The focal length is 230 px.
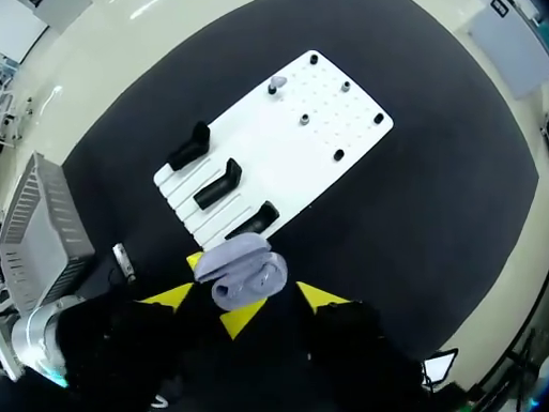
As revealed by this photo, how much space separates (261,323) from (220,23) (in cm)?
48.0

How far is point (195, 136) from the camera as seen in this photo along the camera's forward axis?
0.248m

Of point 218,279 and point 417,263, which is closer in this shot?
point 218,279

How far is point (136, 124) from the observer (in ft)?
0.947

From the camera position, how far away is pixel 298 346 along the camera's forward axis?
25.4 centimetres

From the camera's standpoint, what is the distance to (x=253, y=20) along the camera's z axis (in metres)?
0.291

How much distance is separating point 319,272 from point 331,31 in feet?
1.195

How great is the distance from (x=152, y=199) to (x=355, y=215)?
0.266m

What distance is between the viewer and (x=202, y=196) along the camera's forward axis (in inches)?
9.55

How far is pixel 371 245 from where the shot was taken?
0.258 m

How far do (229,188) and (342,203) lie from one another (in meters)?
0.134

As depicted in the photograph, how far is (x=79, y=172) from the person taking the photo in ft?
0.962

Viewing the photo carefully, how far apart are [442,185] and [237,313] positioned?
30.6cm

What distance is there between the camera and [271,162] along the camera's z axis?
0.266 m

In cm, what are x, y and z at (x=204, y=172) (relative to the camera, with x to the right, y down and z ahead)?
(-8.6, -4.1, 26.9)

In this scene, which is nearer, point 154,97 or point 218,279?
point 218,279

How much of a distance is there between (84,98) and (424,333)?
0.749 meters

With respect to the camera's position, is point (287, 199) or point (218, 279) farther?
point (287, 199)

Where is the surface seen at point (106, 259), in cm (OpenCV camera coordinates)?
(-26.3, 8.6, 27.9)

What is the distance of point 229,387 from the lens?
25.5 centimetres

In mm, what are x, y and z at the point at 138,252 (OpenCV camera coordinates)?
(-191, 66, 275)
